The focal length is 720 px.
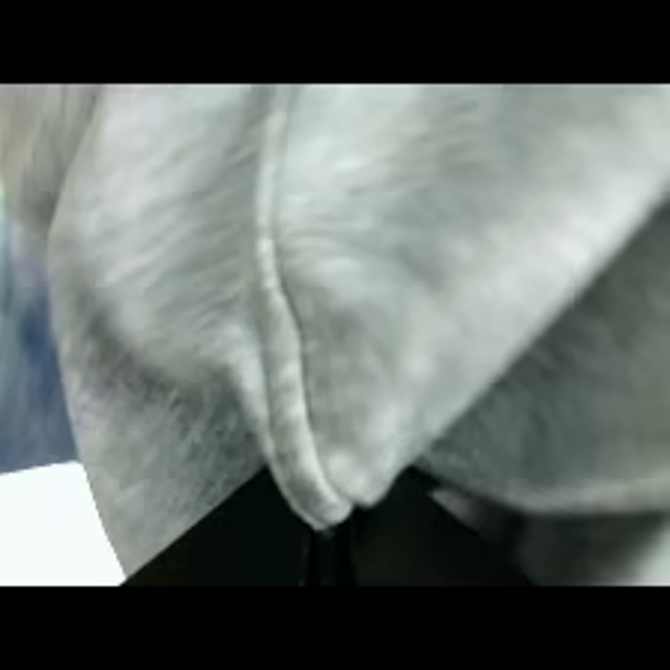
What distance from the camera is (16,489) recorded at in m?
0.205

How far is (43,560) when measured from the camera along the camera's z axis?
0.711 feet

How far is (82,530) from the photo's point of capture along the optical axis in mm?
219

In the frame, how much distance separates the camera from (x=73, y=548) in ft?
0.723

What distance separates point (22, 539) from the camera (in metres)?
0.211

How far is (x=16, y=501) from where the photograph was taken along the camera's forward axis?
0.206 metres

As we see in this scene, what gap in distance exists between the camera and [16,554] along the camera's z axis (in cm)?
21.1
